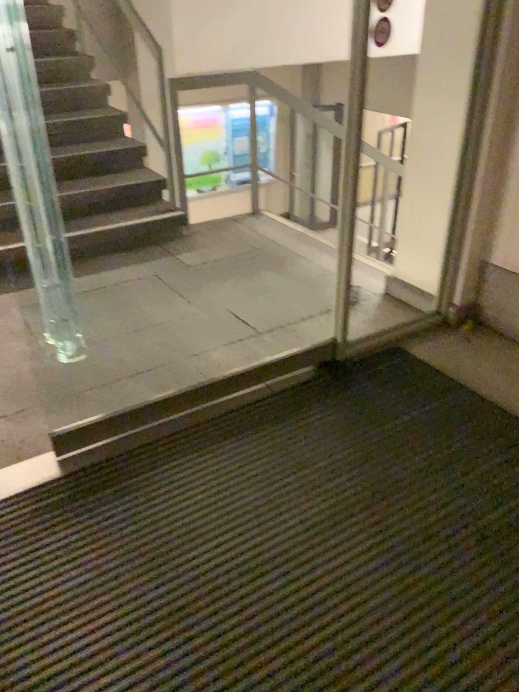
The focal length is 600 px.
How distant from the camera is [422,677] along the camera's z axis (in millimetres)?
1439

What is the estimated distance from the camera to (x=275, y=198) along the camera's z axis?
437cm

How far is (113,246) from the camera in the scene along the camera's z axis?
3.89m

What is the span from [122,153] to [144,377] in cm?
217

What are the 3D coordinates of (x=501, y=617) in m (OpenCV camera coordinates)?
(0.65, 0.72, 1.60)

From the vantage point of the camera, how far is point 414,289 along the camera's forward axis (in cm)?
309

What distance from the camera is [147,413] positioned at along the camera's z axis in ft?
7.69

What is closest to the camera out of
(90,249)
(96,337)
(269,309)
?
(96,337)

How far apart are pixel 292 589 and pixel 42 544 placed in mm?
763

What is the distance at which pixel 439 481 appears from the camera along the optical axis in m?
2.02

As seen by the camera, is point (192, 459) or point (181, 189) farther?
point (181, 189)

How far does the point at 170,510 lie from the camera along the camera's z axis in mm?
1929

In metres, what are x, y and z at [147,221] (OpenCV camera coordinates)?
(-0.75, -0.83, 4.02)

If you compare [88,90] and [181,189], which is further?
[88,90]

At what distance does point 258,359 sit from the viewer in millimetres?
2684

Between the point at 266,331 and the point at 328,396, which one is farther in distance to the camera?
the point at 266,331

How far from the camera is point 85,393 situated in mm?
2511

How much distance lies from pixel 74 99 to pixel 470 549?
153 inches

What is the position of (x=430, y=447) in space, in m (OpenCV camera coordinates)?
(0.62, 0.37, 2.17)

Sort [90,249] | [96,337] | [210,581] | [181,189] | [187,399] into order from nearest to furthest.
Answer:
[210,581] < [187,399] < [96,337] < [90,249] < [181,189]

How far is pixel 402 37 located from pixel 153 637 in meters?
2.53

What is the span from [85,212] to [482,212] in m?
2.44

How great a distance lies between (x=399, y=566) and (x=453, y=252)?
5.46ft
